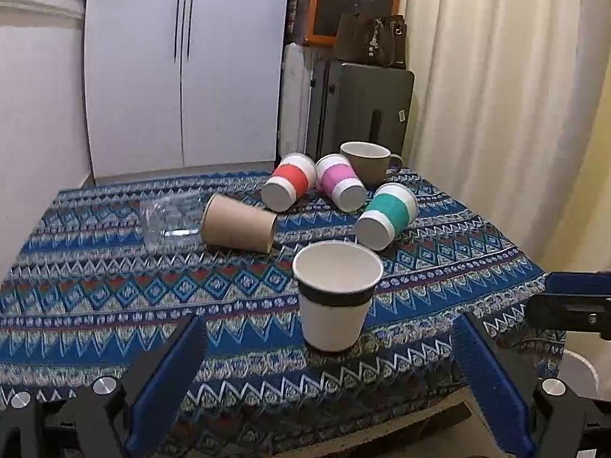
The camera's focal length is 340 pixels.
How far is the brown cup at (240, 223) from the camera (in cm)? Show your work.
True size ~ 9.2 cm
Edge pixels: (202, 217), (275, 229)
Size in pixels = sqrt((275 - 202)**2 + (229 - 217)**2) = 74 px
Depth = focal length * true size / size in pixels = 340 * 9.2 / 74 = 42.3 cm
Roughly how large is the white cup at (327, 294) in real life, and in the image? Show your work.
True size ~ 9.9 cm
Edge pixels: (308, 343), (348, 242)
Size in pixels = sqrt((348 - 308)**2 + (343 - 242)**2) = 109 px
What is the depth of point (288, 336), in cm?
31.8
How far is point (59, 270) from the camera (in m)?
0.337
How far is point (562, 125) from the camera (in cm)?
71.2
